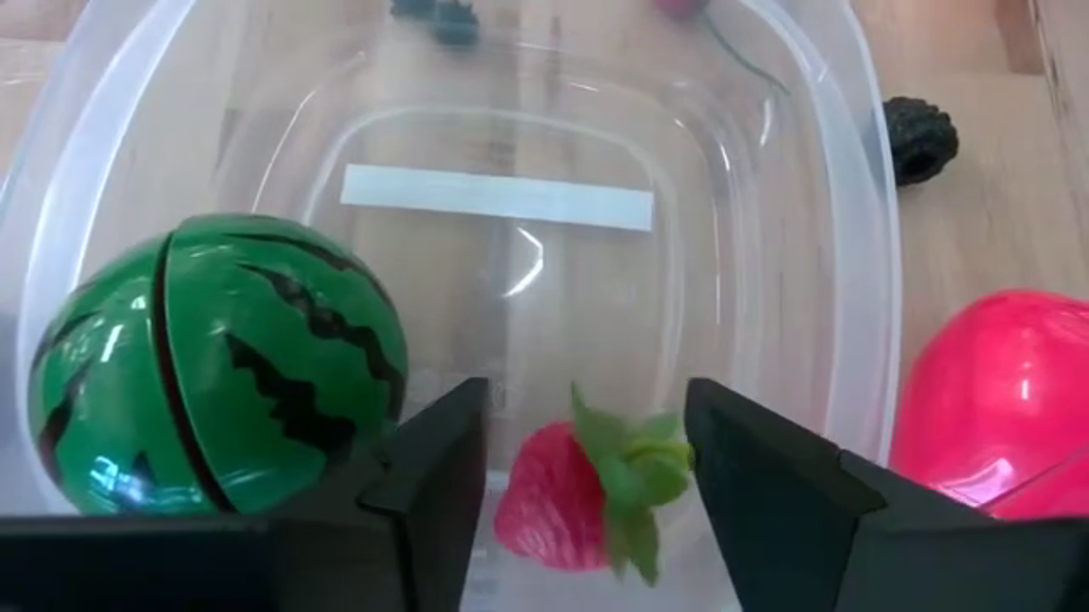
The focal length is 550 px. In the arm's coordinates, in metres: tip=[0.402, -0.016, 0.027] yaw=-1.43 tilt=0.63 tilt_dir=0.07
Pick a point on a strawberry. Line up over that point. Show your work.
Strawberry: at (579, 498)
Where the gripper would land: (592, 413)
Gap right in the image ≈ -0.004 m
Gap up in the image ≈ -0.019 m
Image right, in the arm's axes = (cos(yaw), sin(yaw)) = (cos(-1.43), sin(-1.43)) = (0.140, -0.990)
Image up, in the arm's axes = (-sin(yaw), cos(yaw)) = (0.990, 0.140)
Move = gap right × image right + gap up × image up = -0.004 × (0.140, -0.990) + (-0.019) × (0.990, 0.140) = (-0.019, 0.001) m
Goal = tip + move = (0.402, -0.016) + (-0.019, 0.001) = (0.383, -0.015) m
Length of the move = √((-0.019)² + 0.001²) = 0.019 m
Lined up before moving (within 0.02 m)? 0.019 < 0.02, so yes
